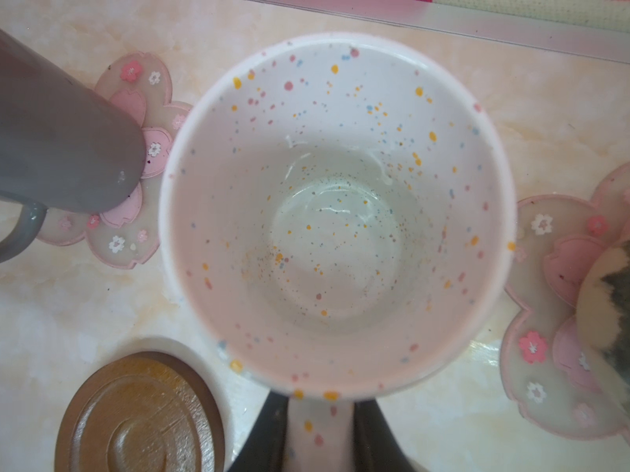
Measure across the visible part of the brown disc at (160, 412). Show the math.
Actual size ~ 10.2 cm
Edges: (65, 412), (219, 412)
Size in the image = 219 - 65 = 154 px
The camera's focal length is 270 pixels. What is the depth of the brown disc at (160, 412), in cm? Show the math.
Depth = focal length * actual size / size in the image = 270 * 10.2 / 154 = 17.9 cm
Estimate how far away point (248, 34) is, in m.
0.198
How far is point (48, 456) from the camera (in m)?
0.180
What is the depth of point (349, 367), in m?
0.069
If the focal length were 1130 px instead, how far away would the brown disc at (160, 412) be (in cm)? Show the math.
Depth = focal length * actual size / size in the image = 1130 * 10.2 / 154 = 74.8 cm
